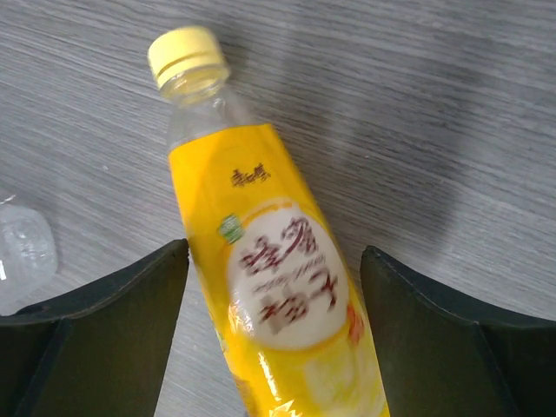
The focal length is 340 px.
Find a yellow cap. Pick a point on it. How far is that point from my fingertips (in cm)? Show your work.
Where the fingertips would meet: pixel (272, 249), depth ≈ 14.9 cm
Yellow cap: pixel (188, 48), depth ≈ 14.1 cm
Ahead = object depth - fingertip depth = 14.1 - 14.9 = -0.8 cm
Right of the fingertips ≈ -3.5 cm
Down from the fingertips ≈ -8.5 cm
Total distance = √(ahead² + right² + down²) = √((-0.8)² + (-3.5)² + (-8.5)²) = 9.2 cm
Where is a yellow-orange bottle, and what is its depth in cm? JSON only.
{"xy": [288, 314], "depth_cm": 13.0}
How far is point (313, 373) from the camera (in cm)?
12.9
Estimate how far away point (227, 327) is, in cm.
13.4
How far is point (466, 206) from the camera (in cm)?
15.1
